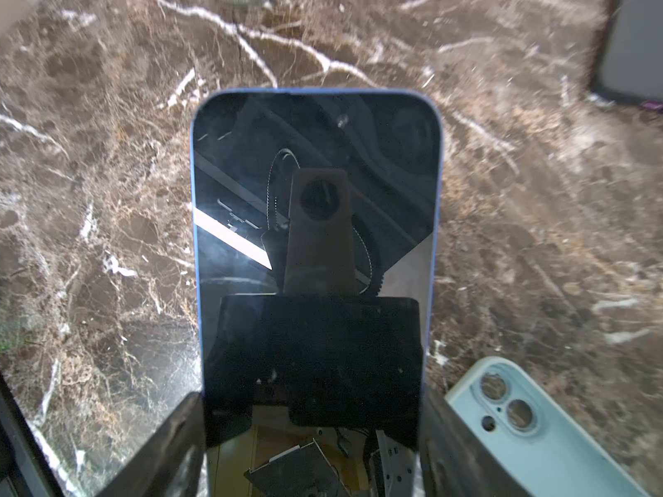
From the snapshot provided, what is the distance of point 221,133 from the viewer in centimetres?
7.5

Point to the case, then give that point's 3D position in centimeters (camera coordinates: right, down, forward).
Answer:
(526, 430), at (10.6, 9.3, 16.1)

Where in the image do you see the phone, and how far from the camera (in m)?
(315, 194), 0.077 m

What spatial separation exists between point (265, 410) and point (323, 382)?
0.73 inches

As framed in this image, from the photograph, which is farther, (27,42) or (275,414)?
(27,42)

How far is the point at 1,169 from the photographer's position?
23.1 cm

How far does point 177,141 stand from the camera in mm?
223

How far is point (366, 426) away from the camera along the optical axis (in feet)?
0.269

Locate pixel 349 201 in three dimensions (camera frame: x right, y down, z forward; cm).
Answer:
(0.5, -1.2, 7.8)

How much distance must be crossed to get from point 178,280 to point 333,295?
0.530 ft

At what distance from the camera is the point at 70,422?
17.7 cm

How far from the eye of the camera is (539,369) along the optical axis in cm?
16.8

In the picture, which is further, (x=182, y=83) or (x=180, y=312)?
(x=182, y=83)

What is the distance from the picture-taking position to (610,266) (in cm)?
17.9

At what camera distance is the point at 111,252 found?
0.204 meters

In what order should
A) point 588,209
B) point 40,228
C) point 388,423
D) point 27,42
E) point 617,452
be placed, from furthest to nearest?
point 27,42 > point 40,228 > point 588,209 > point 617,452 > point 388,423

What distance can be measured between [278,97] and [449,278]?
15.1 centimetres

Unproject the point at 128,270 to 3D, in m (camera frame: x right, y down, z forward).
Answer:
(-0.153, 0.015, 0.199)

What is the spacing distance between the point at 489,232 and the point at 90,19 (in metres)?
0.415
